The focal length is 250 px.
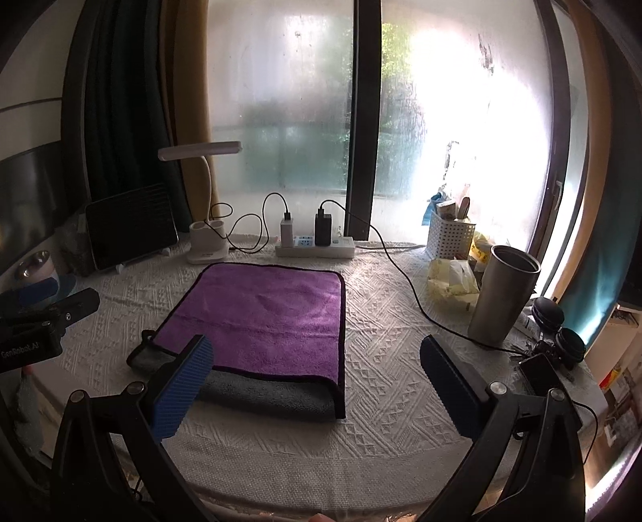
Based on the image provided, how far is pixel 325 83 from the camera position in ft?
1.795

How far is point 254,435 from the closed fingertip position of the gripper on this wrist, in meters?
0.186

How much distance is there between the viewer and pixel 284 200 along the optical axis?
0.735m

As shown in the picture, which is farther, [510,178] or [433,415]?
[510,178]

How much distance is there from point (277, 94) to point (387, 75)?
31.4 cm

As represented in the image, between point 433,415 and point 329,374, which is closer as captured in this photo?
point 433,415

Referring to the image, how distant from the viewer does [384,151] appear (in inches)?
24.77

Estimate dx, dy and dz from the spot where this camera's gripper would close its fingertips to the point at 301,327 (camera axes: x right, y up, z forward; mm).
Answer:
(-27, -60, 241)

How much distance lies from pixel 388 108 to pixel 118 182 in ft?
2.760

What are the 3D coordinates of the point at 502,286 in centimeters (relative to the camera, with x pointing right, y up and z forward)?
(25.1, -3.1, 26.4)

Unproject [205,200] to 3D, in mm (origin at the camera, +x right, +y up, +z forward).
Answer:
(-300, 169, 587)

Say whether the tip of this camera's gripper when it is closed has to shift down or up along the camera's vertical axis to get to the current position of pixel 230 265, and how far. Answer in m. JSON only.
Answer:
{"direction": "up", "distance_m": 0.033}

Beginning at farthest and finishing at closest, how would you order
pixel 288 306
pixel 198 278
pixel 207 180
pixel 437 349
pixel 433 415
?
pixel 207 180 → pixel 198 278 → pixel 288 306 → pixel 433 415 → pixel 437 349

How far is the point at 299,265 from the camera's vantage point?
54.9 centimetres

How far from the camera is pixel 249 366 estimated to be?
0.969 feet

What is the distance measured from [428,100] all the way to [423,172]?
0.225m

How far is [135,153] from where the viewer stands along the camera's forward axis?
510 mm

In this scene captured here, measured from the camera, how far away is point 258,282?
47.1 centimetres

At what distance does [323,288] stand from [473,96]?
28.05 inches

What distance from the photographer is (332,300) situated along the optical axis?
0.428 metres

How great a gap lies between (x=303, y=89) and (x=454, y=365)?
719mm

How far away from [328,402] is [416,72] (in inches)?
30.36

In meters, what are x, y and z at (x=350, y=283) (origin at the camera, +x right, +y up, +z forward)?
(0.064, -0.039, 0.484)

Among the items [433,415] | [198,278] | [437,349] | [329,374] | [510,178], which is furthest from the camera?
[510,178]

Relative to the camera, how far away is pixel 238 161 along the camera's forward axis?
672 millimetres

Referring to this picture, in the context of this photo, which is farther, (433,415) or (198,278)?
(198,278)

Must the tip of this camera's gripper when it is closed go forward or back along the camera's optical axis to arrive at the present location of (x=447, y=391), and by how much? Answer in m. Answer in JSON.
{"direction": "back", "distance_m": 0.052}
